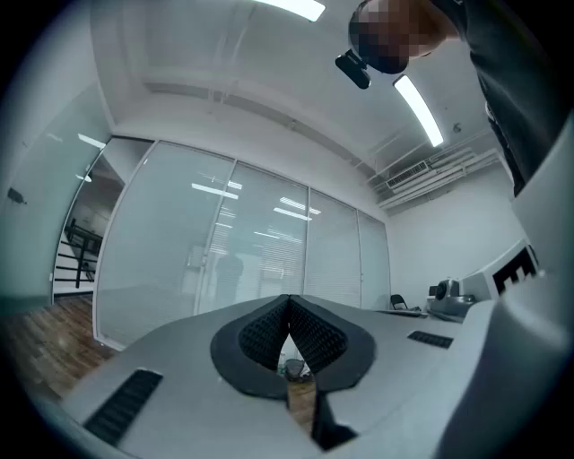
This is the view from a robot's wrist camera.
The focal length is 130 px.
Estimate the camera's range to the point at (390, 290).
229.6 centimeters
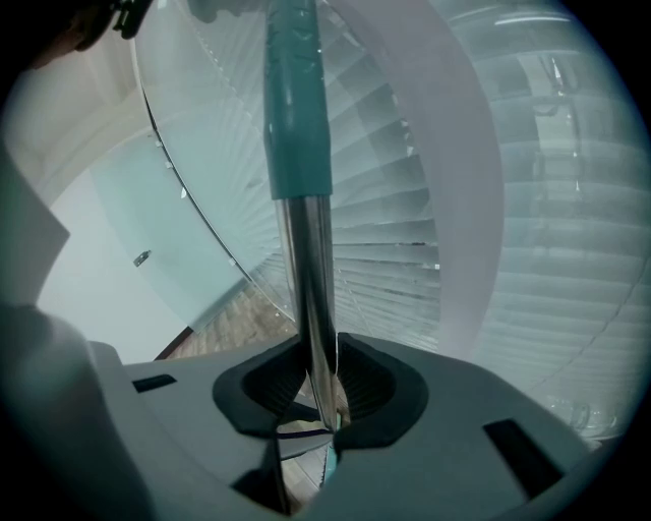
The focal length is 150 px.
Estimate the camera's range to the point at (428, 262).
12.5 centimeters
